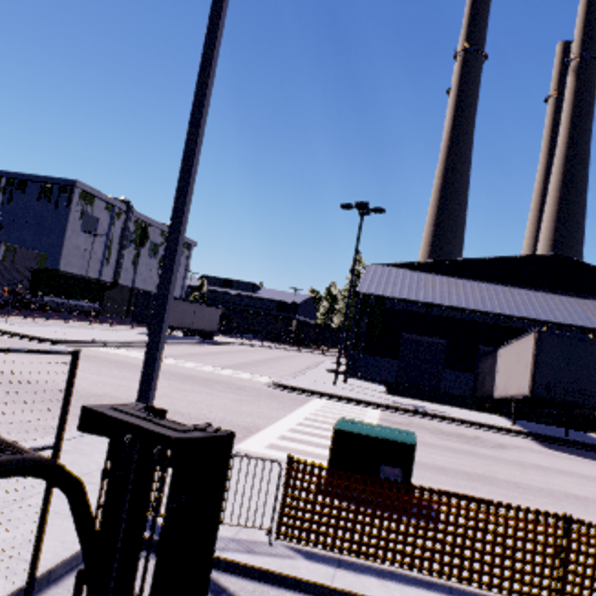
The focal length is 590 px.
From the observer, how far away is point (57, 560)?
560 centimetres

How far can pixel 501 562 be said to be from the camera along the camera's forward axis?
679cm

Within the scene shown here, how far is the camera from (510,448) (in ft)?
69.5

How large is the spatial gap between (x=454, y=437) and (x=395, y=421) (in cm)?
252

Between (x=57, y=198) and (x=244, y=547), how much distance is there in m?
69.7

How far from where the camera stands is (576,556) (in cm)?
667

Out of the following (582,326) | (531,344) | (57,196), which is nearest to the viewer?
(531,344)

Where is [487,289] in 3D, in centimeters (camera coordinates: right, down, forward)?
(1197, -57, 3764)

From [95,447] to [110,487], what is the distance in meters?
8.05

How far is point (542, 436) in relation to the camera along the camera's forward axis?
2531 cm

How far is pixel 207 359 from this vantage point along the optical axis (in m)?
38.3

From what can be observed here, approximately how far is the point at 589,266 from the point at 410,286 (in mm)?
12076

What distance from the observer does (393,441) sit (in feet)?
31.5

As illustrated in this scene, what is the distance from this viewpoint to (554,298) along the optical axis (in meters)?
37.1

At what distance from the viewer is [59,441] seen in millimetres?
4121

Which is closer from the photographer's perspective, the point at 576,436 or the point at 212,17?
the point at 212,17

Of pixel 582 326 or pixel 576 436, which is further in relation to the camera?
pixel 582 326

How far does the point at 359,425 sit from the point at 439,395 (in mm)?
30634

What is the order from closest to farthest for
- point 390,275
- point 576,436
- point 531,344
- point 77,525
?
point 77,525 < point 531,344 < point 576,436 < point 390,275

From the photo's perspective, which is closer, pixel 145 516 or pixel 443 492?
pixel 145 516

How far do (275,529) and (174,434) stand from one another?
580cm

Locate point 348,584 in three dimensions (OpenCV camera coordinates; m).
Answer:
(0.52, 3.02, 6.33)

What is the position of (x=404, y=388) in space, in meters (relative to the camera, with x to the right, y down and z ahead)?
(7.14, 6.04, 39.93)
